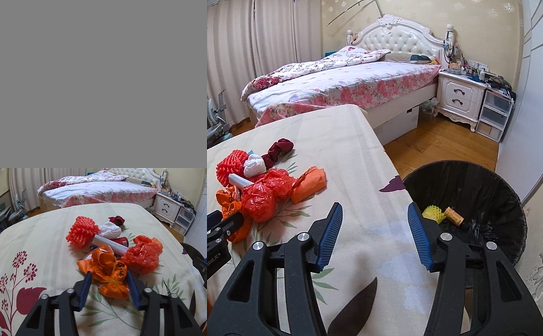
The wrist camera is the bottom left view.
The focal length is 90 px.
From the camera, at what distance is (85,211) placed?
11.52 inches

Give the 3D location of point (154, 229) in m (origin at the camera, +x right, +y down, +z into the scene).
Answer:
(0.149, -0.068, 0.235)

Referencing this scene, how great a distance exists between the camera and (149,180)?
136.1 centimetres

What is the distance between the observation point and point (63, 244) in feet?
0.614

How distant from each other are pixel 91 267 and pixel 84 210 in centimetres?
25.2

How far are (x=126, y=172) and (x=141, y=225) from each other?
7.737 feet

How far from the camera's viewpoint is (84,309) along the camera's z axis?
106mm

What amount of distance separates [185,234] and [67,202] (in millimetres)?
1975

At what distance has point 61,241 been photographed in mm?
193

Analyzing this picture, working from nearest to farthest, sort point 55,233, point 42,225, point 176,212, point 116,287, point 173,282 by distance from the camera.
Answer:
point 116,287 < point 173,282 < point 55,233 < point 42,225 < point 176,212

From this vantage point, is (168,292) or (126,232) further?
(126,232)

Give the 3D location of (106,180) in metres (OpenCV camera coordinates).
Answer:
(0.032, -1.237, 1.240)

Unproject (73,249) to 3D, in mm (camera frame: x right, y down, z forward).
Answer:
(-61, -6, 179)

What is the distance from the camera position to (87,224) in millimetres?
153

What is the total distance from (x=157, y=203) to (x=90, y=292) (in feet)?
6.138

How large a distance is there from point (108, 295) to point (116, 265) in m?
0.040

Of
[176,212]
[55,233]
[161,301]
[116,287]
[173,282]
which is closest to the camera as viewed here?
[161,301]

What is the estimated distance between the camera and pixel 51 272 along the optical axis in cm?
14.2

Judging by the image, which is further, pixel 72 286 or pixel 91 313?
pixel 72 286

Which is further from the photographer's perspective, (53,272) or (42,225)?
(42,225)

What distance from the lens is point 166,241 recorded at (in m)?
0.200

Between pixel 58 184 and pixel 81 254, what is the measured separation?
48.34 inches

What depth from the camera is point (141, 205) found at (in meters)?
1.122
